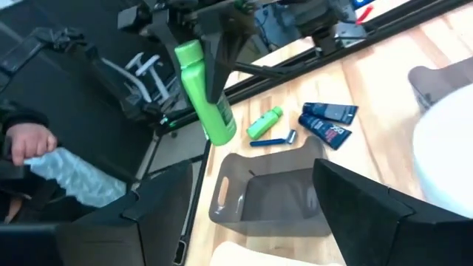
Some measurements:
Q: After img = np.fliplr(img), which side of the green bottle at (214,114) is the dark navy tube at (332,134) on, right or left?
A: left
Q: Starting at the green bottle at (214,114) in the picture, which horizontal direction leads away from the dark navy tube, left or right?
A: left
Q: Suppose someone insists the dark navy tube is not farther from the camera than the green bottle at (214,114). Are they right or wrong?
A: wrong
